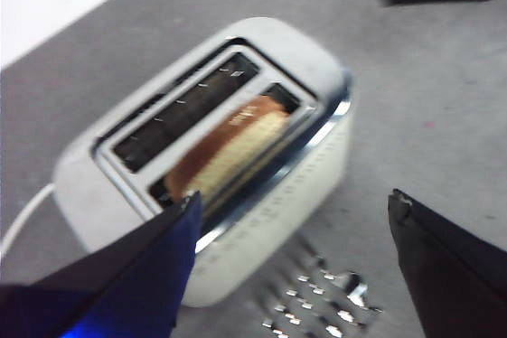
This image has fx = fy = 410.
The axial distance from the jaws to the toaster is 18.4 centimeters.
